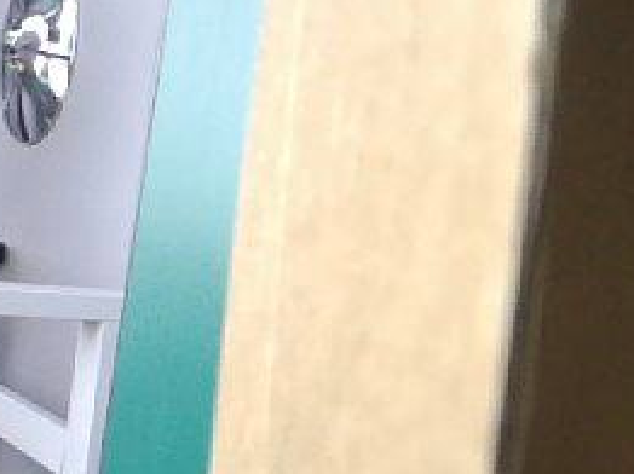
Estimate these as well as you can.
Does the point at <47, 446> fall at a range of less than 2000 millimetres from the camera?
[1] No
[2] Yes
1
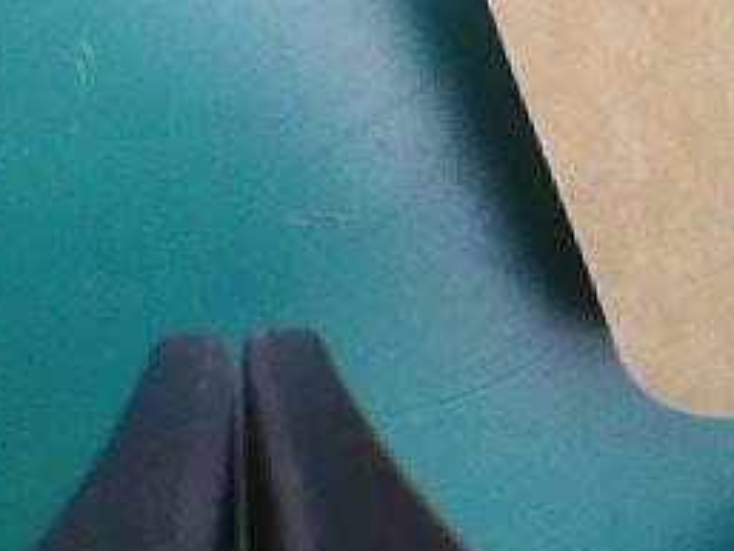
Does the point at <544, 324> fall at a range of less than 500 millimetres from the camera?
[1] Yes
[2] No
1
